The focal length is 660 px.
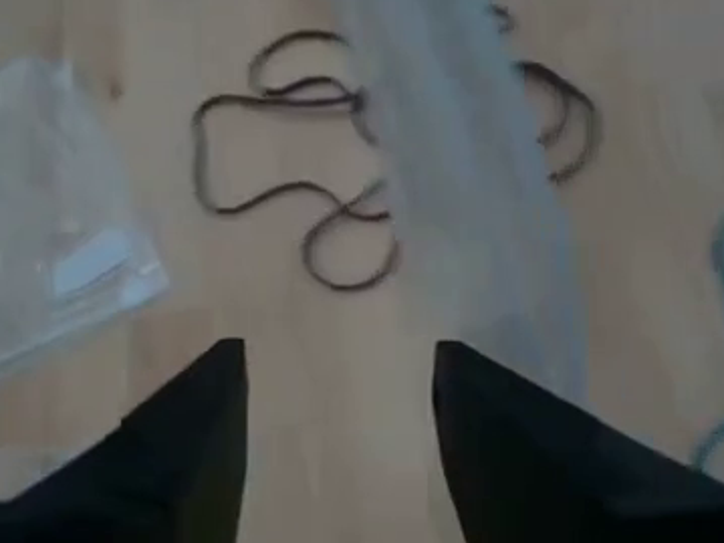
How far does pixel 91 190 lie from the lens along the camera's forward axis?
0.327 m

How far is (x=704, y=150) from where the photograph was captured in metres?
0.265

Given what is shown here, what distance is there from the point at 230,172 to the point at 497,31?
0.451 ft

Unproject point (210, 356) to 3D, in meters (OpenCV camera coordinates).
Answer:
(-0.022, 0.012, 0.093)

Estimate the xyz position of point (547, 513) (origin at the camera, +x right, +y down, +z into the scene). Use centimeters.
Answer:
(1.8, 2.4, 6.9)

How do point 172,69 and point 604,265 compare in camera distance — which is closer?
point 604,265

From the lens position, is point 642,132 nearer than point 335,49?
Yes

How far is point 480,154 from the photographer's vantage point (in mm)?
285

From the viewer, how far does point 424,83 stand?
11.83 inches

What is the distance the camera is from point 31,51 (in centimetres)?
36.8

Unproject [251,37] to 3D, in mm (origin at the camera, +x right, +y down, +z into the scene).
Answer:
(-58, -122, 331)

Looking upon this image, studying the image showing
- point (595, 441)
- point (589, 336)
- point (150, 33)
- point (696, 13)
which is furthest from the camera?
point (150, 33)

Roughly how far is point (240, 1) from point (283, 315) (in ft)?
0.576

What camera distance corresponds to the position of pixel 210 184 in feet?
1.022

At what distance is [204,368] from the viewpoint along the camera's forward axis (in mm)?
88

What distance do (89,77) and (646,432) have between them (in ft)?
1.050

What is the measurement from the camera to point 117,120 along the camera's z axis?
1.106 ft

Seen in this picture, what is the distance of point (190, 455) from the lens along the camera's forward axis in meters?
0.065

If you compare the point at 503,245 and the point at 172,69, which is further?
the point at 172,69

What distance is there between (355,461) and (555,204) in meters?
0.128

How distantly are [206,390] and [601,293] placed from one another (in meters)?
0.209

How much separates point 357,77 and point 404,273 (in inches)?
3.92

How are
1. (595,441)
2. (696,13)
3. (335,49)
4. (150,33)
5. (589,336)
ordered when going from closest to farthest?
(595,441) < (589,336) < (696,13) < (335,49) < (150,33)
